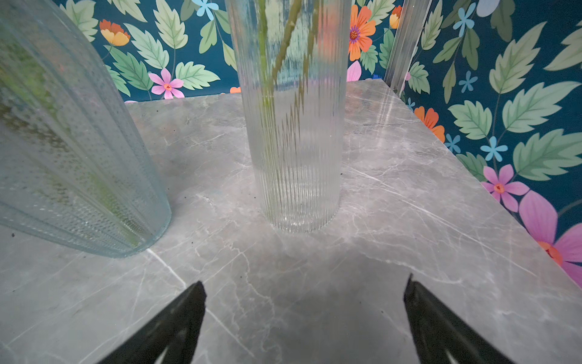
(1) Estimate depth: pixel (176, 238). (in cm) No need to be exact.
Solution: About 20 centimetres.
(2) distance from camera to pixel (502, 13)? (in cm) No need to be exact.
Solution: About 25 centimetres.
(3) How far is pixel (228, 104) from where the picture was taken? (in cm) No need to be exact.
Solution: About 37 centimetres.
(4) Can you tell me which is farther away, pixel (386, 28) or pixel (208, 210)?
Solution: Pixel (386, 28).
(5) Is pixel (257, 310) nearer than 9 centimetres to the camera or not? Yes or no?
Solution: No.
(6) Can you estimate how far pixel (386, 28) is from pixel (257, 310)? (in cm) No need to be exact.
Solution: About 48 centimetres.
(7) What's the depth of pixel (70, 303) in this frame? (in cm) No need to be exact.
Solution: About 17 centimetres.
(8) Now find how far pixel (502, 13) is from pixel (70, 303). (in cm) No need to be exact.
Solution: About 53 centimetres.
